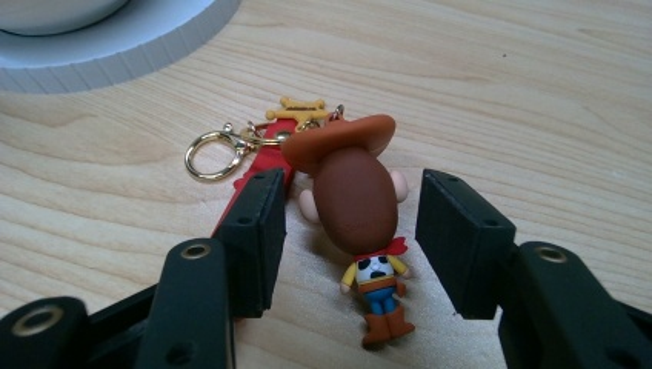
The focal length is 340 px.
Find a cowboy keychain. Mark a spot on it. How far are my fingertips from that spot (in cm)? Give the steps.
Where the fingertips would meet: at (351, 203), depth ≈ 11.2 cm
Cowboy keychain: at (354, 196), depth ≈ 10.2 cm
Ahead = object depth - fingertip depth = 10.2 - 11.2 = -1.0 cm
Right of the fingertips ≈ 0.0 cm
Down from the fingertips ≈ -0.3 cm
Straight-line distance = √(ahead² + right² + down²) = √((-1.0)² + 0.0² + (-0.3)²) = 1.0 cm
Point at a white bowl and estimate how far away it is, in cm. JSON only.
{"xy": [29, 17], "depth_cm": 13.9}
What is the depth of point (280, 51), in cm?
17.4
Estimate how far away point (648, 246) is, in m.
0.119
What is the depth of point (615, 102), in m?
0.155
